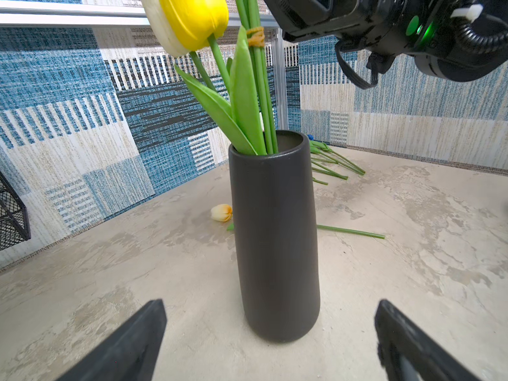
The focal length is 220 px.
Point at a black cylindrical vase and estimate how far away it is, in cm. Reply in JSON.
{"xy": [270, 180], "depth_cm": 16.9}
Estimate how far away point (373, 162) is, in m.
0.631
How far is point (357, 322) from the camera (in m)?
0.265
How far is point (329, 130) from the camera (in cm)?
82.3
